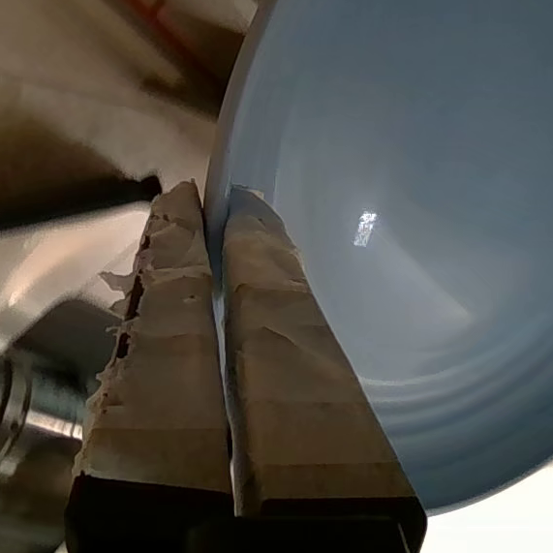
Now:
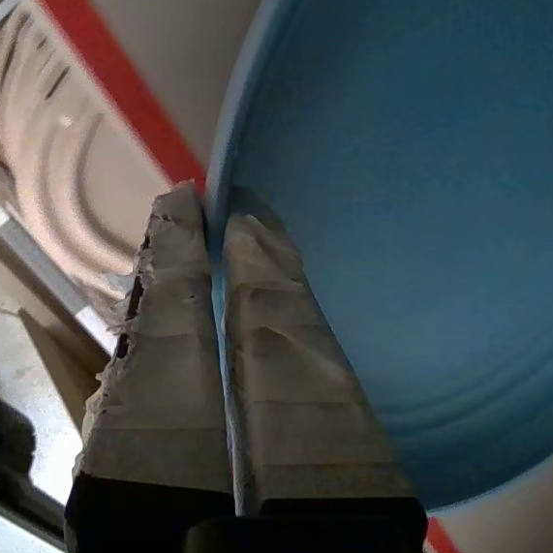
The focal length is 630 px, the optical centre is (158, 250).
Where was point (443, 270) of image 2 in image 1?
out of view
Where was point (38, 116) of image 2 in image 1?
out of view
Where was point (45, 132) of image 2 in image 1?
out of view
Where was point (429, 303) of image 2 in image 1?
out of view
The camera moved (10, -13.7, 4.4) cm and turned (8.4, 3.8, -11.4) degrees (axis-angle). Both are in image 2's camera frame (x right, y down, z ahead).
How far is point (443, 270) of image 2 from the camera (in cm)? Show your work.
Same point in image 1: out of view, so can't triangulate
Estimated depth ≈ 20.4 cm
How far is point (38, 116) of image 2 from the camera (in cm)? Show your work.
Same point in image 1: out of view, so can't triangulate
Estimated depth ≈ 24.0 cm
